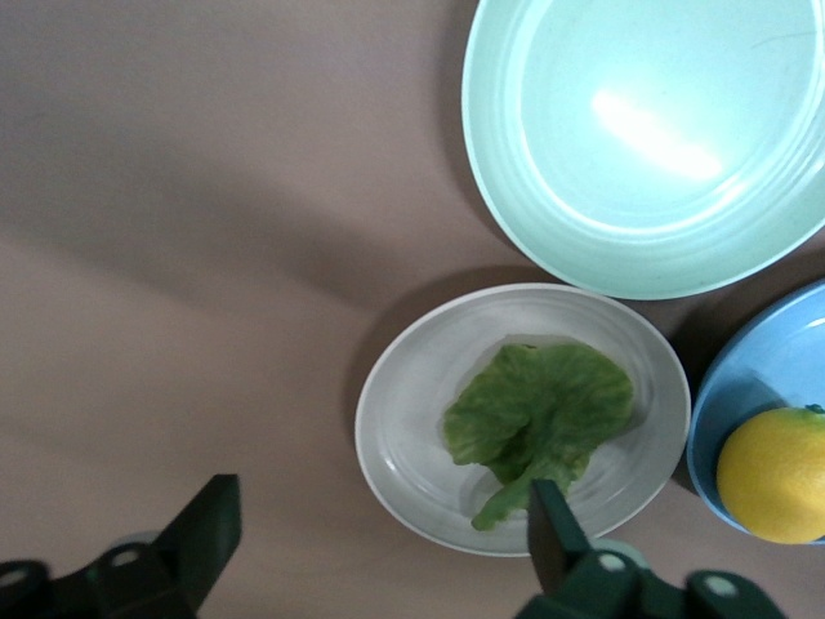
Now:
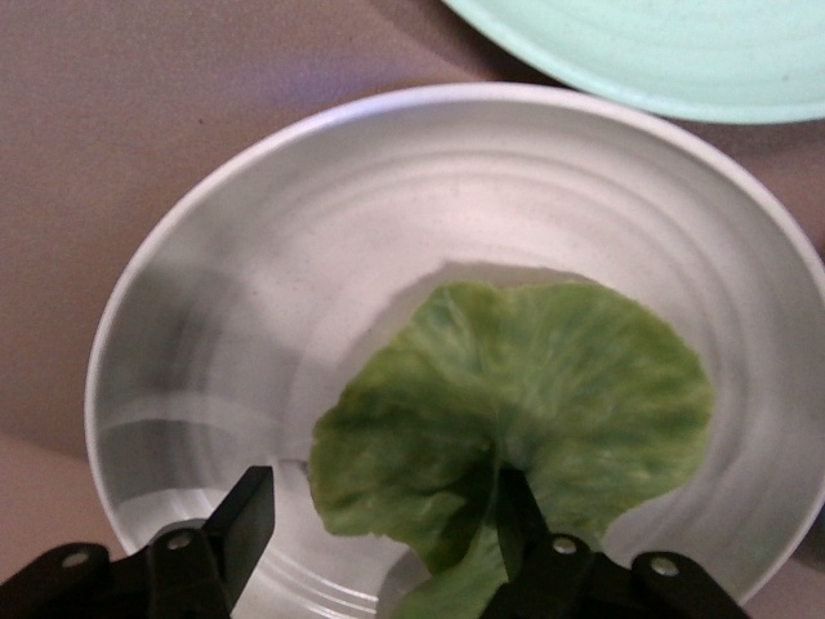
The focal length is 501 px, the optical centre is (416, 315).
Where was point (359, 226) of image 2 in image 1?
[471, 323]
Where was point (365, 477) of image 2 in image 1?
[471, 435]
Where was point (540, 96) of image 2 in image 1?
[550, 286]
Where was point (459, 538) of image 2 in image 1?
[516, 462]
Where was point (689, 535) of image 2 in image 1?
[628, 460]
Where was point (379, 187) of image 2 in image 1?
[482, 309]
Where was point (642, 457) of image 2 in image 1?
[600, 420]
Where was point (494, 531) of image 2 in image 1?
[533, 462]
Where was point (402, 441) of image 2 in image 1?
[489, 417]
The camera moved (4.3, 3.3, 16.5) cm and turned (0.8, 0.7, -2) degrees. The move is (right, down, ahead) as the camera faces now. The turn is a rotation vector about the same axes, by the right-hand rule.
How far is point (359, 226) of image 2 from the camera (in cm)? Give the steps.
Same point in image 1: (471, 323)
Lens distortion: small
With the camera's turn undone = (471, 323) rotated by (-0.8, -0.7, 2) degrees = (464, 332)
Disparity in y = 332 - 226 = 106 px
Pixels from centre = 332 - 315 = 17 px
Depth = (focal length · move down - pixels from centre · move ahead) / disparity = (501 · 3.3 - 17 · 16.5) / 106 = (1653.3 - 280.5) / 106 = 1372.8 / 106 = 13.0 cm
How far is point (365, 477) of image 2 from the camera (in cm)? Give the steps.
Same point in image 1: (471, 435)
Lens distortion: small
With the camera's turn undone = (471, 435) rotated by (-0.8, -0.7, 2) degrees = (461, 444)
Disparity in x = 461 - 365 = 96 px
Pixels from centre = 461 - 416 = 45 px
Depth = (focal length · move right - pixels from centre · move ahead) / disparity = (501 · 4.3 - 45 · 16.5) / 96 = (2154.3 - 742.5) / 96 = 1411.8 / 96 = 14.7 cm
